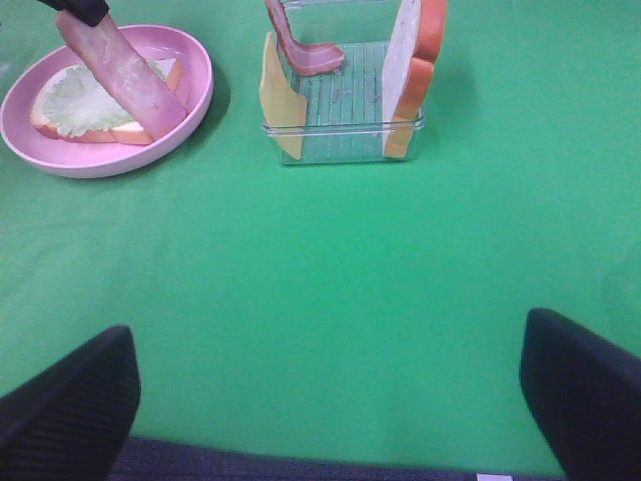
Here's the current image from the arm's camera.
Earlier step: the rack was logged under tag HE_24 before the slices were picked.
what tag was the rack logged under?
The rack was logged under tag HE_24.
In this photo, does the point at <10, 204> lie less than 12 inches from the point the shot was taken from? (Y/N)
N
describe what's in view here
A green surface with a pink plate of sandwich-like food at the top left, where a dark tool holds a pink slice, and a wire rack holding bread-like and pink slices at the top, with dark gripper fingers at the lower corners.
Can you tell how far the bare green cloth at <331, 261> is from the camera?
around 15.1 inches
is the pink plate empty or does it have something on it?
The pink plate has food pieces on it.
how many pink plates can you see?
There is one pink plate.
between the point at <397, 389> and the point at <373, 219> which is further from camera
the point at <373, 219>
